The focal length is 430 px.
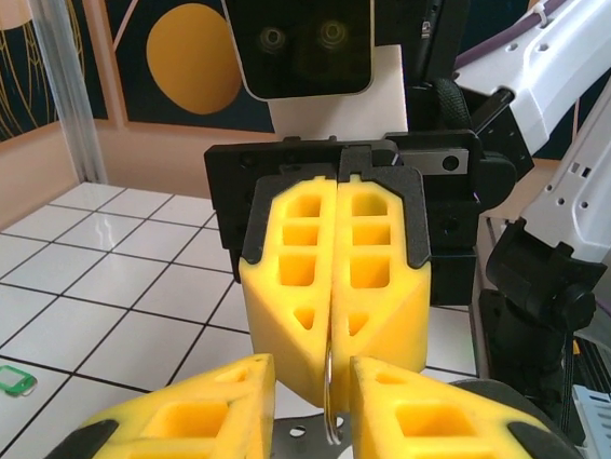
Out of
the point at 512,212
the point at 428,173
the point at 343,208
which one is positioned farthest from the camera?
the point at 512,212

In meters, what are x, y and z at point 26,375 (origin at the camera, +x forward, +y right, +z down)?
(0.426, -0.280, 0.146)

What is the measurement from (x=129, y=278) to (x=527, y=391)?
1.579ft

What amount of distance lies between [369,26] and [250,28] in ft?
0.116

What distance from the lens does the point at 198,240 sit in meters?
0.649

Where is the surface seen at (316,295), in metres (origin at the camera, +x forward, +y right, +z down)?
(0.105, 0.003, 0.016)

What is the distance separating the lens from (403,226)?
0.388 ft

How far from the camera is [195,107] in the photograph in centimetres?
75.8

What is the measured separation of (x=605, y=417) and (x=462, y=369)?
12.8 centimetres

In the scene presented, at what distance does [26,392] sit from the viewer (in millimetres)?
409

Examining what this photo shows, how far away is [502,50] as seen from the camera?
267mm

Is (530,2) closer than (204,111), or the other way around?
(530,2)

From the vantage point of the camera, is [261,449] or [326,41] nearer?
[261,449]

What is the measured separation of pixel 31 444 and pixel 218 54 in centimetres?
58.8

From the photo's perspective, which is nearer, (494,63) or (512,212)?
(494,63)

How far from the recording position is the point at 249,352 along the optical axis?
46.0 cm

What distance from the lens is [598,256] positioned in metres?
0.359

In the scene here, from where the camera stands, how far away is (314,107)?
0.511 ft

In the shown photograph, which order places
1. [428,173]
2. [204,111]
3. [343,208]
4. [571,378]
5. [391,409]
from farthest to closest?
[204,111]
[571,378]
[428,173]
[343,208]
[391,409]

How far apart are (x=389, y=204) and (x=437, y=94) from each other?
124 mm

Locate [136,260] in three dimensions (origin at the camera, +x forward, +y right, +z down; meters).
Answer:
(0.599, -0.238, 0.044)

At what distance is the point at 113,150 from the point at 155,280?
1.327 ft

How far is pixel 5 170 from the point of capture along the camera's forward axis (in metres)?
0.703
